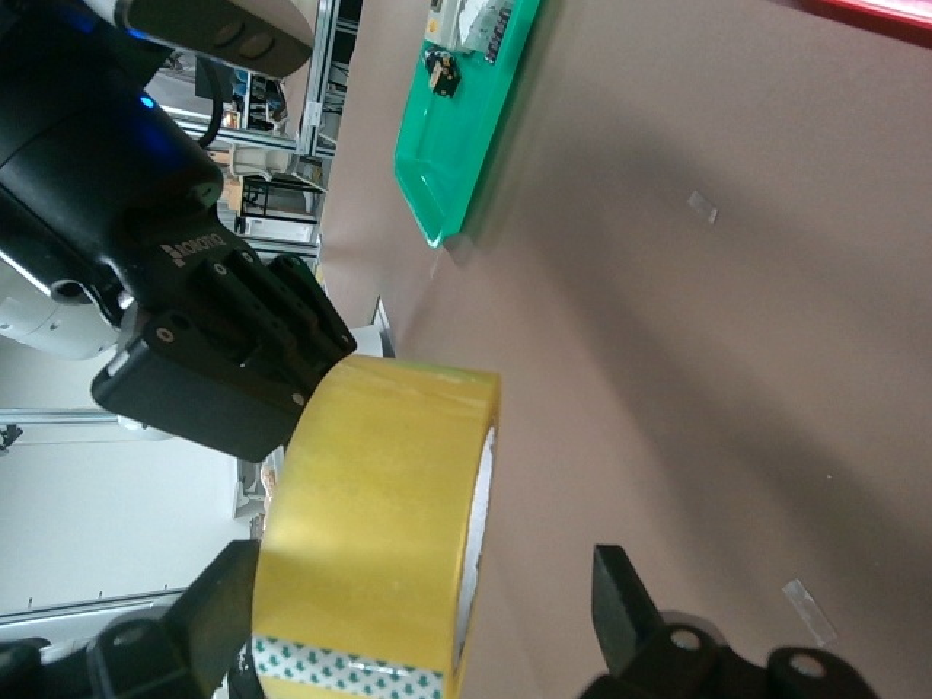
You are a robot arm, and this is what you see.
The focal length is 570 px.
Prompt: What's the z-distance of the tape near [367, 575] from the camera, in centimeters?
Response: About 13.8 centimetres

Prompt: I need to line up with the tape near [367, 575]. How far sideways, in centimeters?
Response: 1.4 centimetres to the left

